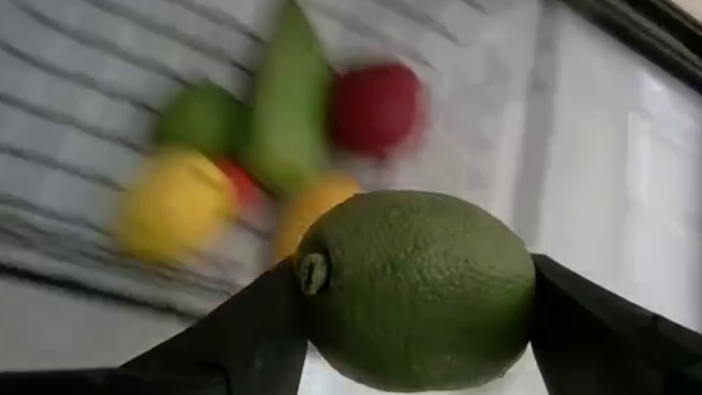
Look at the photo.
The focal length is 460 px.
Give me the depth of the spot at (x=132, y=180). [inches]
~10.2 in
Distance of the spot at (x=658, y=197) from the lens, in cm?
~43.3 cm
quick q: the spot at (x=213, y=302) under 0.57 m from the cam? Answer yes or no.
Yes
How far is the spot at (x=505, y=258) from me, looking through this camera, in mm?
~88 mm
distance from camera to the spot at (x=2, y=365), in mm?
~223 mm
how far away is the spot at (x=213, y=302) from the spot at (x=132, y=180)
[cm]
~8.1 cm
